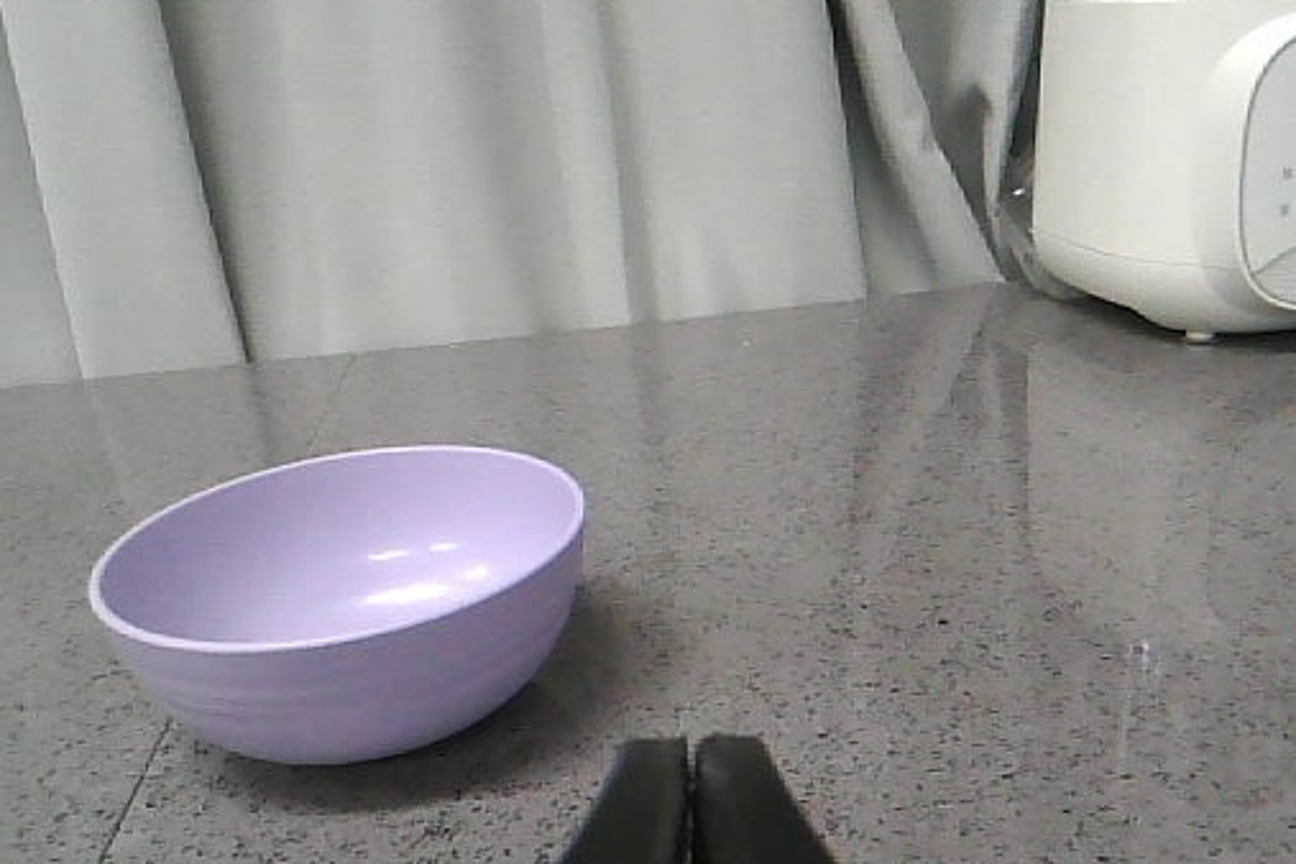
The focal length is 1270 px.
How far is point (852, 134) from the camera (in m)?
0.777
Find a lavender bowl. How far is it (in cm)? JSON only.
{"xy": [328, 607], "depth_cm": 40.2}
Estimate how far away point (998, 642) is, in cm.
38.9
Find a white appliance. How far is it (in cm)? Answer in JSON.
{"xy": [1276, 121], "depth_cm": 57.0}
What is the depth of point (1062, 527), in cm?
46.3
